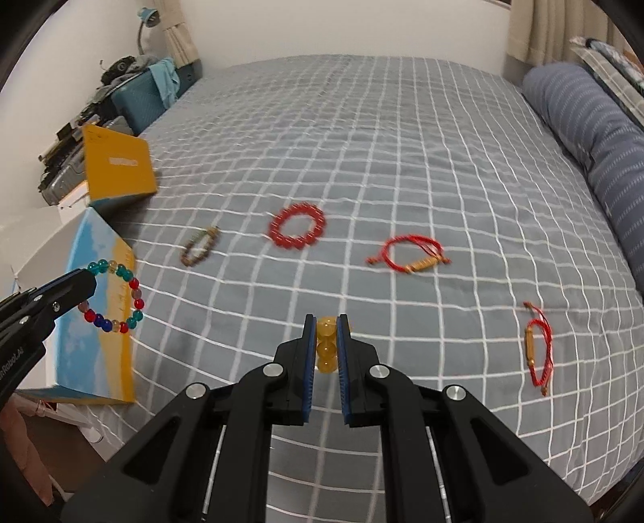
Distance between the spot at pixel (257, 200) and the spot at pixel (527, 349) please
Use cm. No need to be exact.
It's about 40 cm.
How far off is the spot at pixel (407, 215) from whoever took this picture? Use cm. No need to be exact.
I'd estimate 31 cm.
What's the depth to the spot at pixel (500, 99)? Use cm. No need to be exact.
Roughly 55 cm.
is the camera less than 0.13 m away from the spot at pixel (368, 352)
Yes
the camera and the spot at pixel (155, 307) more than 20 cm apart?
Yes
